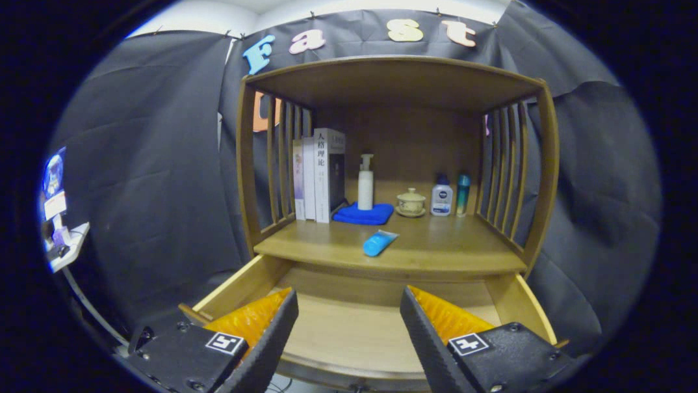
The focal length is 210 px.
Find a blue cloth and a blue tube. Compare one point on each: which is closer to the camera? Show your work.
Blue cloth: pixel (349, 215), depth ≈ 54.3 cm
Blue tube: pixel (381, 239), depth ≈ 37.2 cm
Compare the depths: 37.2 < 54.3
Answer: blue tube
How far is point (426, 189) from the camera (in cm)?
60.6
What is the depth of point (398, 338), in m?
0.286
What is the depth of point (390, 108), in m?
0.558
